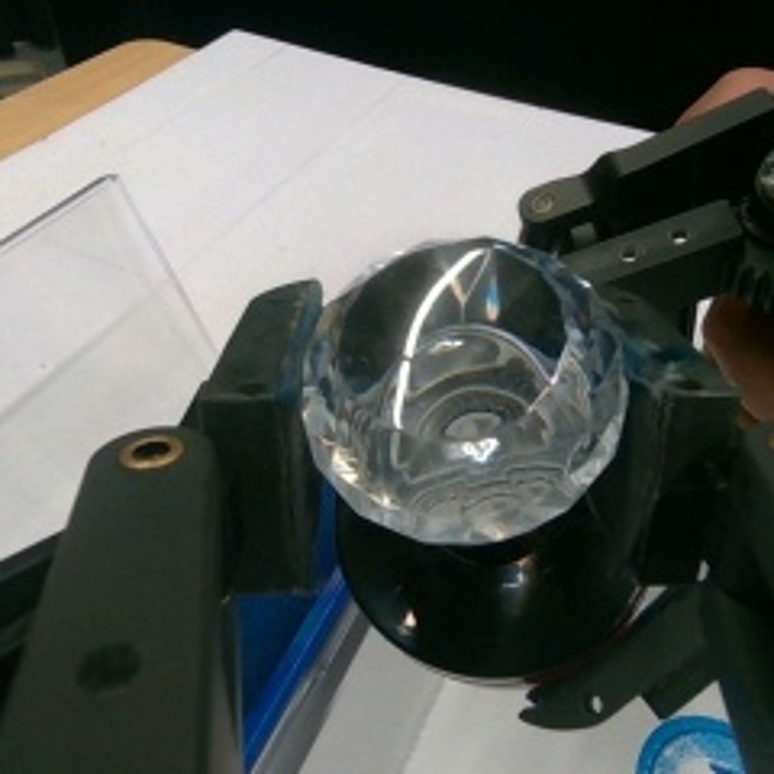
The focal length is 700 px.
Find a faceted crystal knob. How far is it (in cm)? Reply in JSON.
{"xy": [466, 356], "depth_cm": 9.1}
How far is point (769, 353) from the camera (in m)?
0.155
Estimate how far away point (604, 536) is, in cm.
9.9
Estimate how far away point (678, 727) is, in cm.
20.2
